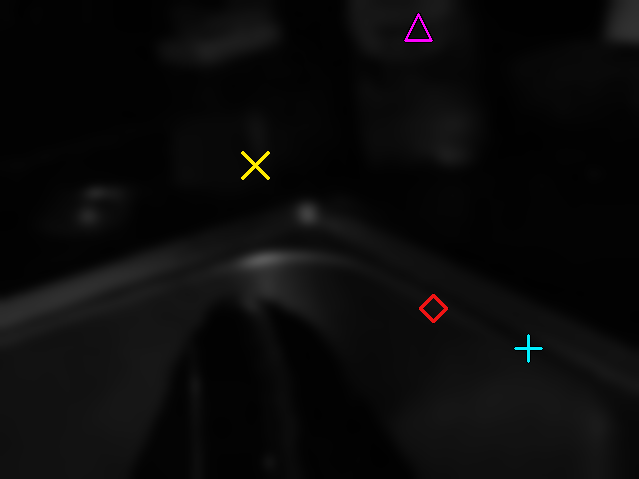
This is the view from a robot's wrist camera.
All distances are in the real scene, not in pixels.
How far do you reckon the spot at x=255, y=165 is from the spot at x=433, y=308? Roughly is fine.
Approx. 20 cm.
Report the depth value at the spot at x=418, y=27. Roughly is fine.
Approx. 64 cm.
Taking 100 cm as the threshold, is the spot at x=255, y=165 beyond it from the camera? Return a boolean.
False
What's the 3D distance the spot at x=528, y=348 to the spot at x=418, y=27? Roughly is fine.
Approx. 25 cm.
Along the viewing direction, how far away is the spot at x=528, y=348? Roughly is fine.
Approx. 50 cm.
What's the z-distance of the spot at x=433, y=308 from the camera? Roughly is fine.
Approx. 56 cm.
